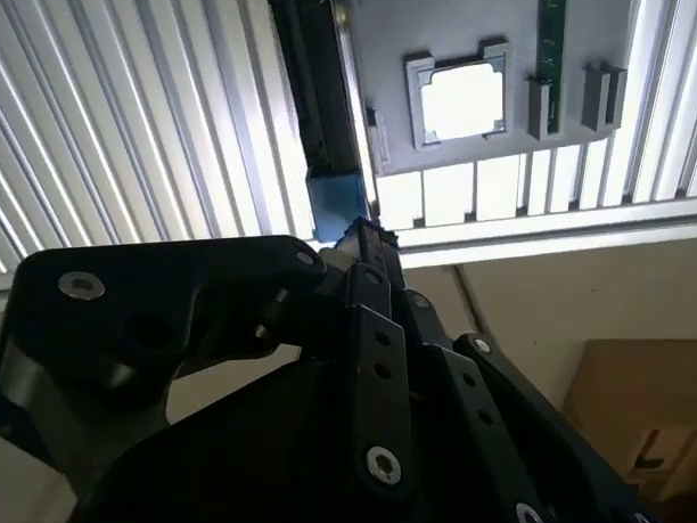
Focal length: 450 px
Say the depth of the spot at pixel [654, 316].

Roughly 1075 mm

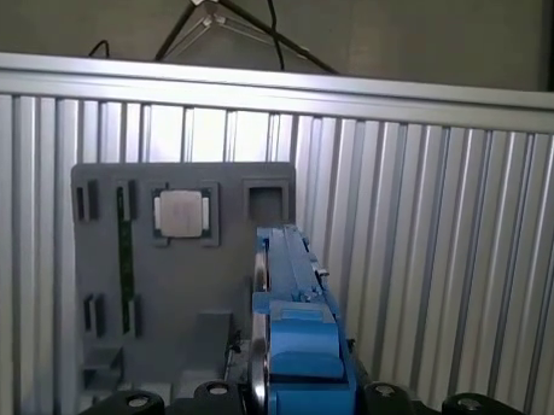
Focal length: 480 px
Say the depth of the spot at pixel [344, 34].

Roughly 1254 mm

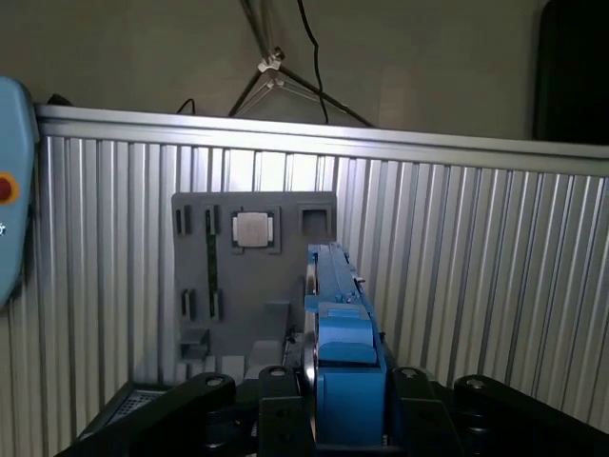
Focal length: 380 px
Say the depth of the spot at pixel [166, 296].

Roughly 489 mm

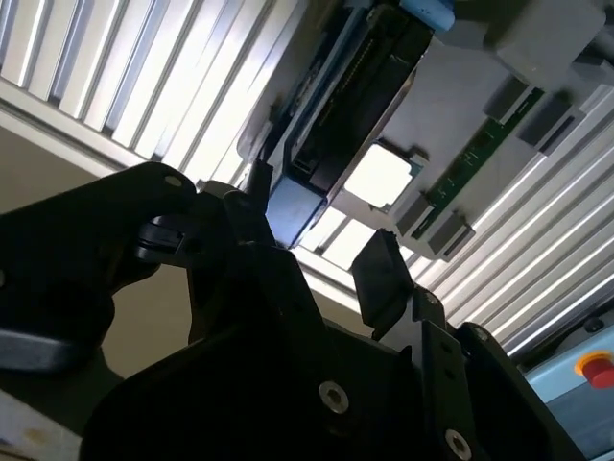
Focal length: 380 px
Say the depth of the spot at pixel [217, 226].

Roughly 104 mm

